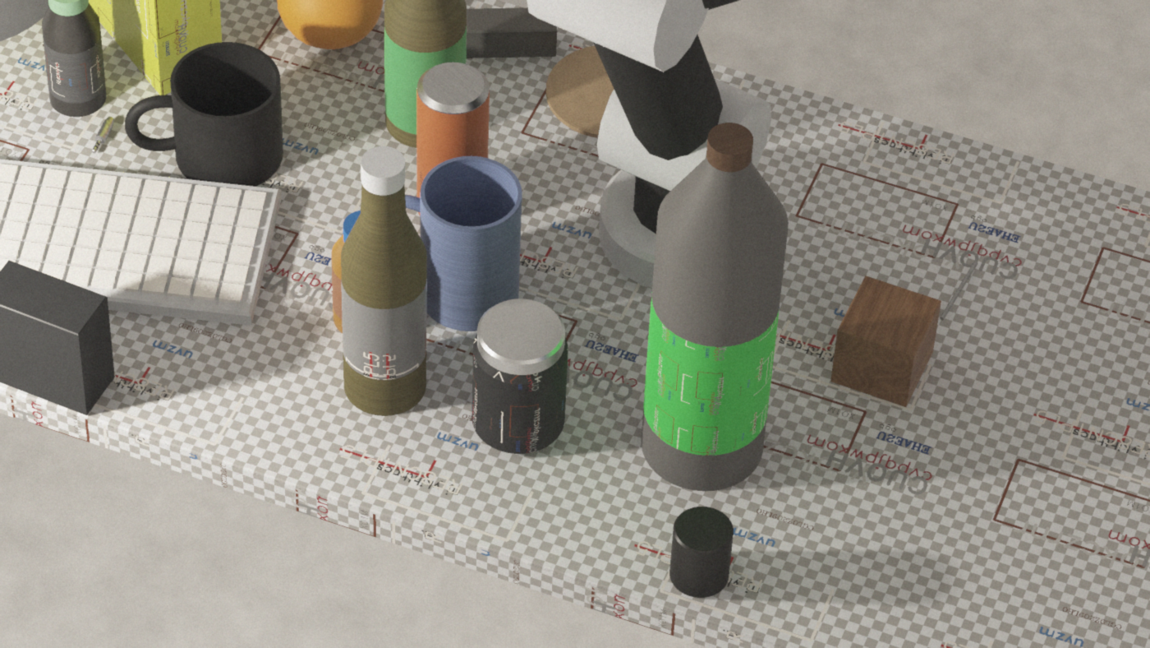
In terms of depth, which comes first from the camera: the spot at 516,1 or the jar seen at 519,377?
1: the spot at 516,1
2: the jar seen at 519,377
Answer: 2
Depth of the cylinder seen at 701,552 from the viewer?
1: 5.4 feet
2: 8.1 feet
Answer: 2
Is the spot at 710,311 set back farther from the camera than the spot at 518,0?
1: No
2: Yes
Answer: 1
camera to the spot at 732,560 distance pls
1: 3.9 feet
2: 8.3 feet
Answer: 2
